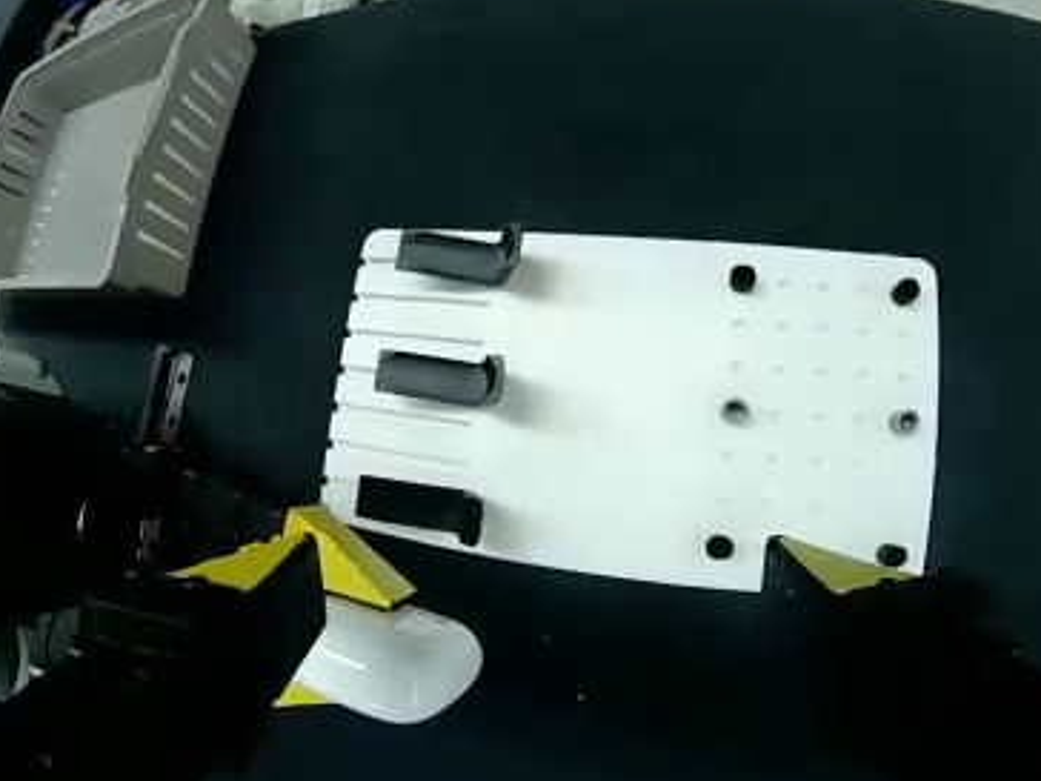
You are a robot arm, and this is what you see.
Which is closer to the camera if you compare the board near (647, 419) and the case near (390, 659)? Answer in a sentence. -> From the camera's viewpoint, the closer of the board near (647, 419) and the case near (390, 659) is the case.
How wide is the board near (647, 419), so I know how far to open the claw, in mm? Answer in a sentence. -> Measured across, the board near (647, 419) comes to 161 millimetres.
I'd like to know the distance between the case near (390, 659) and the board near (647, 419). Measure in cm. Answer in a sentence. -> The actual distance between the case near (390, 659) and the board near (647, 419) is close to 16.9 centimetres.
